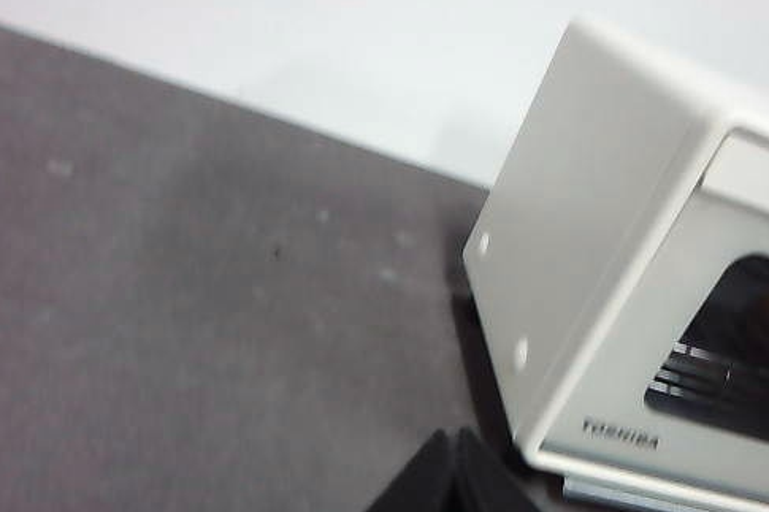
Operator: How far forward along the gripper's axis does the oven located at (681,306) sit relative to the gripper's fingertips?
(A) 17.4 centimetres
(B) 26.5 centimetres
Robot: A
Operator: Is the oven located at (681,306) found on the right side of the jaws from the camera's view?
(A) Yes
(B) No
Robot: A
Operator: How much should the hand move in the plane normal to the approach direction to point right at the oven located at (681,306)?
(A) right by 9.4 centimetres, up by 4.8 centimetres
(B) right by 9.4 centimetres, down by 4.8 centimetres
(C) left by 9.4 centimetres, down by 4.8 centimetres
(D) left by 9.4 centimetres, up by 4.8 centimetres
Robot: B
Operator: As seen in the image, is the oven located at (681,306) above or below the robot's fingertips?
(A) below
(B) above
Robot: B
